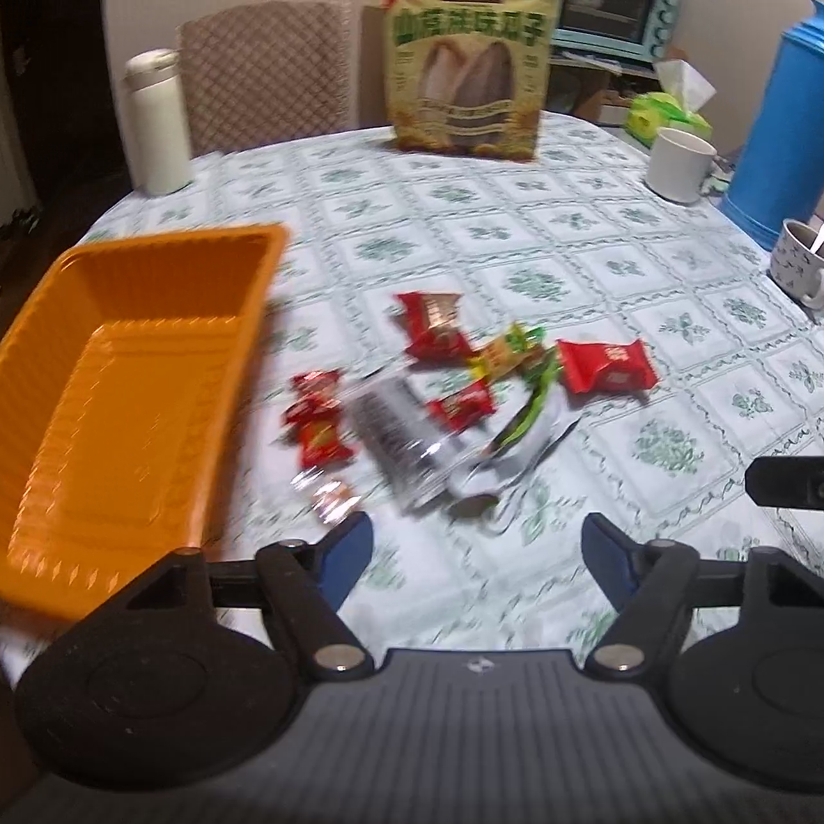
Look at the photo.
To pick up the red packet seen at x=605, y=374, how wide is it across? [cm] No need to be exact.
3 cm.
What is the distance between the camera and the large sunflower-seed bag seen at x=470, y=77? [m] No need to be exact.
0.46 m.
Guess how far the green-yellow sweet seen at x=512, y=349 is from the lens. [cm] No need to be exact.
31 cm.
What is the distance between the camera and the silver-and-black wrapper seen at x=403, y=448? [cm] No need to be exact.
25 cm.
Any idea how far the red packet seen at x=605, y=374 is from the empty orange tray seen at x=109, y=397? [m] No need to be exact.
0.35 m.
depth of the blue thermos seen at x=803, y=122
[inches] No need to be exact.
15 in.
